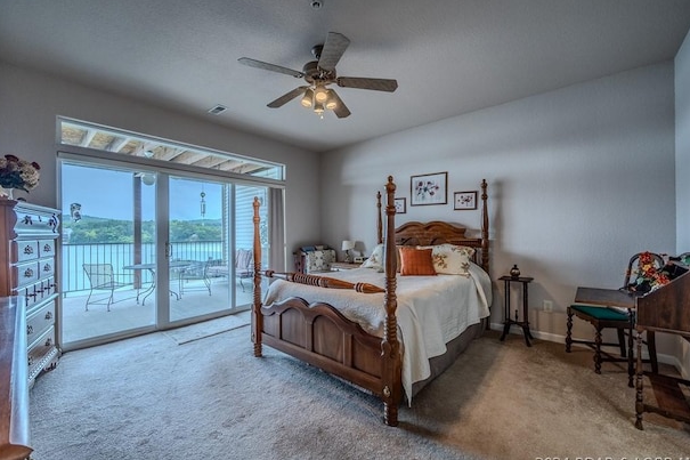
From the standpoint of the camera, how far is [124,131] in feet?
11.7

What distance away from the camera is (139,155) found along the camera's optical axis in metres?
3.78

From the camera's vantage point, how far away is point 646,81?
2.98m

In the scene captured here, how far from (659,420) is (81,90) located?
5888mm

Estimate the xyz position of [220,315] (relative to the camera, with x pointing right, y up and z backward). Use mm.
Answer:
(-1909, -1313, -4586)

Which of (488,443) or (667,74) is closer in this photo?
(488,443)

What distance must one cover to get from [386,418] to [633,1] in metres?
3.40

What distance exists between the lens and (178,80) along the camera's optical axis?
3.15 meters

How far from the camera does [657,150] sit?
9.63 ft

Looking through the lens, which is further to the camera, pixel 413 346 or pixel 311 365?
pixel 311 365

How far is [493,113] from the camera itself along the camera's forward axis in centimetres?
389

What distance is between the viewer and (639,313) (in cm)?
193

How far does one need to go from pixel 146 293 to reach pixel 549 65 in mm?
5562

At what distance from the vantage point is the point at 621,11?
2.21 metres

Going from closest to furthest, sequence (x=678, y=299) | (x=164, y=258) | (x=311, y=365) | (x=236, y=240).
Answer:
1. (x=678, y=299)
2. (x=311, y=365)
3. (x=164, y=258)
4. (x=236, y=240)

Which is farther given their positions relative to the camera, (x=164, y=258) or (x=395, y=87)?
(x=164, y=258)

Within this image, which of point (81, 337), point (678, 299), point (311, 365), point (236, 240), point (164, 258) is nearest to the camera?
point (678, 299)

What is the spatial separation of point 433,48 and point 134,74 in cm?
294

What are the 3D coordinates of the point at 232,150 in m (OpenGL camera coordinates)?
(-1.73, 1.22, -4.58)

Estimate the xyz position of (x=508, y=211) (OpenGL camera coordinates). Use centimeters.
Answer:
(208, 23, -381)

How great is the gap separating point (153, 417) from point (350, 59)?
3.32m

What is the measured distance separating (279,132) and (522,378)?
14.6 ft

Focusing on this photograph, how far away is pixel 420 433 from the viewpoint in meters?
1.95
